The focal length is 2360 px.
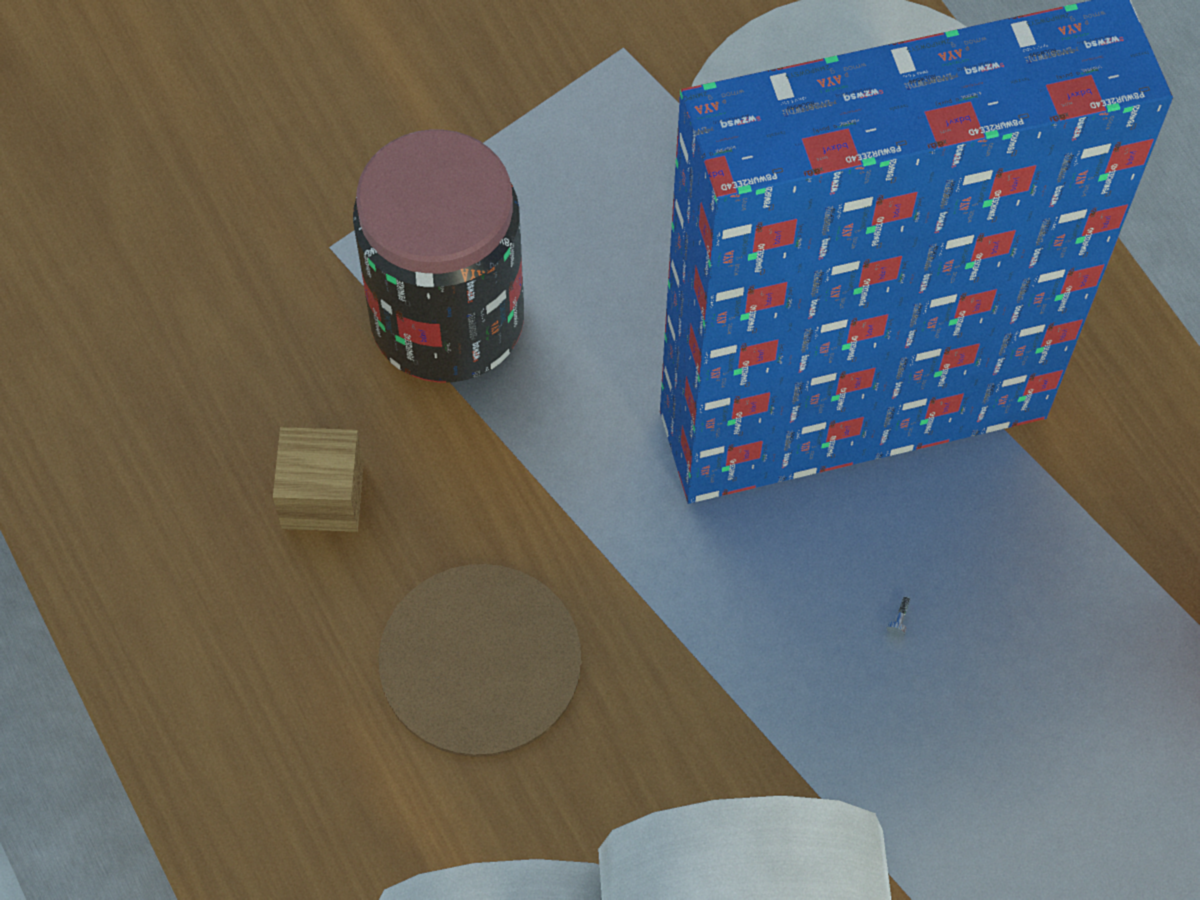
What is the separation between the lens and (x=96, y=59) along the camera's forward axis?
1.324 m

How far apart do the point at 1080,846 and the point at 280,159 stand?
1.839 feet

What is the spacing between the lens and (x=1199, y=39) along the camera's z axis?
2.455 meters

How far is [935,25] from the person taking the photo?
1318 millimetres

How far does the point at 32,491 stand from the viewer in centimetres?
120.8

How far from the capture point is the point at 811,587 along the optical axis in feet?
3.893

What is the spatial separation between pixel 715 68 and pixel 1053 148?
36.1cm

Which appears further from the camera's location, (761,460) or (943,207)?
(761,460)

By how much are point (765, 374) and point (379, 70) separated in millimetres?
351

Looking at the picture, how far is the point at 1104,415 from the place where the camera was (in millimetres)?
1230

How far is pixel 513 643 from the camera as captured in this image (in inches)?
46.02

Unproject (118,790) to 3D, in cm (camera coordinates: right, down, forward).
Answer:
(-42.8, 30.2, 209.5)

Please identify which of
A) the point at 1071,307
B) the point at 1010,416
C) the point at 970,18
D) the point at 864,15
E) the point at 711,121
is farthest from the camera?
the point at 970,18

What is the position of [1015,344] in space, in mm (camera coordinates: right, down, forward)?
(200, -51, 1136)

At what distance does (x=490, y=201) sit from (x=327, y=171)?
0.187 m

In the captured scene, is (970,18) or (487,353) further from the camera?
(970,18)

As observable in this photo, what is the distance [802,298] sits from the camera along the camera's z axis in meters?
1.036
